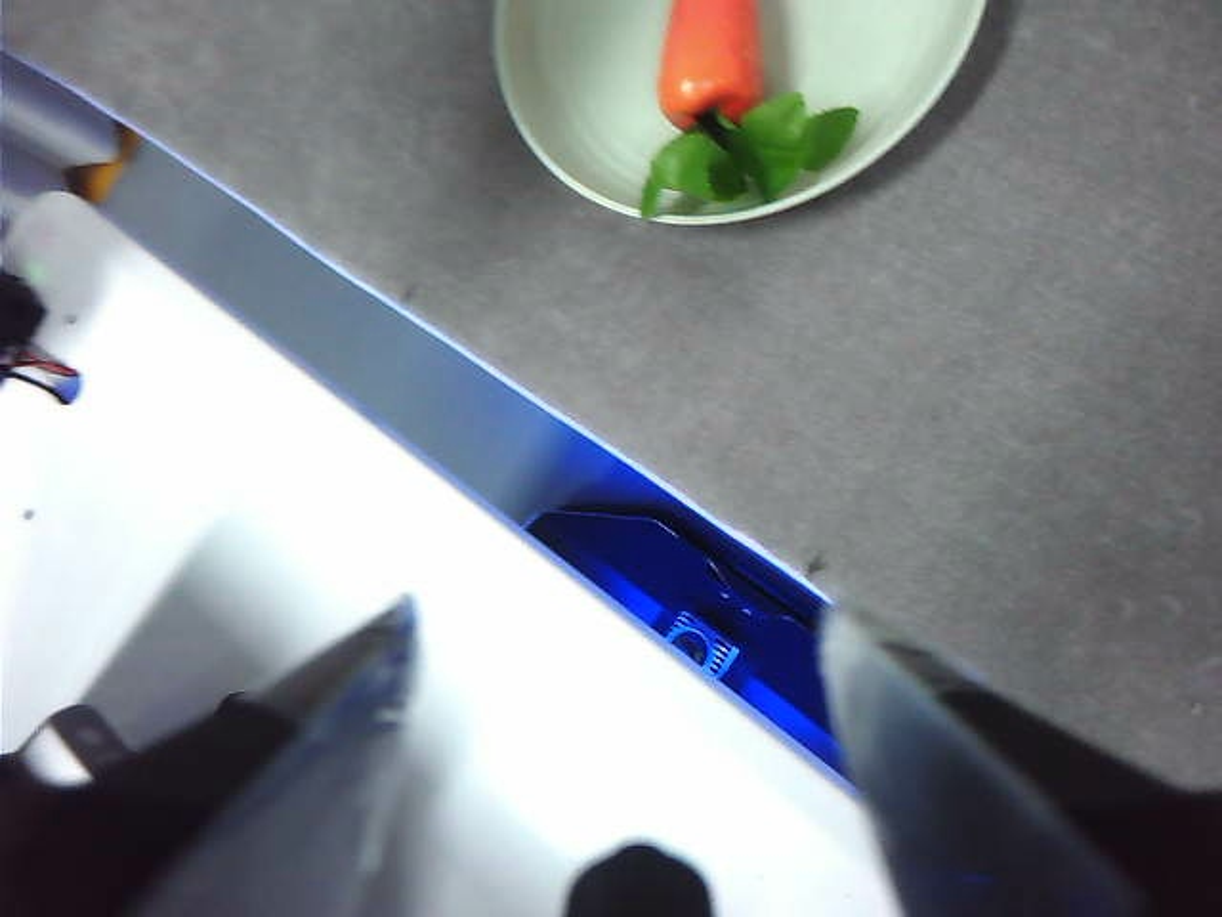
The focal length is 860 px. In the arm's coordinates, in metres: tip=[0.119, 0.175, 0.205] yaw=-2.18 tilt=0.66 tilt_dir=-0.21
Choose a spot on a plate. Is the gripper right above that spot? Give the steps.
Plate: pixel (575, 58)
Spot straight below the gripper: (777, 645)
Offset right in the picture ≈ -0.082 m
Offset up in the picture ≈ 0.261 m
Picture right, in the arm's axes = (cos(yaw), sin(yaw)) = (cos(-2.18), sin(-2.18)) = (-0.572, -0.820)
Picture up, in the arm's axes = (-sin(yaw), cos(yaw)) = (0.820, -0.572)
Move = offset right × picture right + offset up × picture up = -0.082 × (-0.572, -0.820) + 0.261 × (0.820, -0.572) = (0.261, -0.082) m
Goal = tip + move = (0.119, 0.175) + (0.261, -0.082) = (0.380, 0.093) m
Distance to move = √(0.261² + (-0.082)²) = 0.274 m
Lined up (within 0.02 m)? 0.274 ≥ 0.02, so no
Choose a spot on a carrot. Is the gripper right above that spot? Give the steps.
Carrot: pixel (711, 75)
Spot straight below the gripper: (777, 645)
Offset right in the picture ≈ -0.015 m
Offset up in the picture ≈ 0.213 m
Picture right, in the arm's axes = (cos(yaw), sin(yaw)) = (cos(-2.18), sin(-2.18)) = (-0.572, -0.820)
Picture up, in the arm's axes = (-sin(yaw), cos(yaw)) = (0.820, -0.572)
Move = offset right × picture right + offset up × picture up = -0.015 × (-0.572, -0.820) + 0.213 × (0.820, -0.572) = (0.183, -0.110) m
Goal = tip + move = (0.119, 0.175) + (0.183, -0.110) = (0.302, 0.065) m
Distance to move = √(0.183² + (-0.110)²) = 0.214 m
Lined up (within 0.02 m)? 0.214 ≥ 0.02, so no
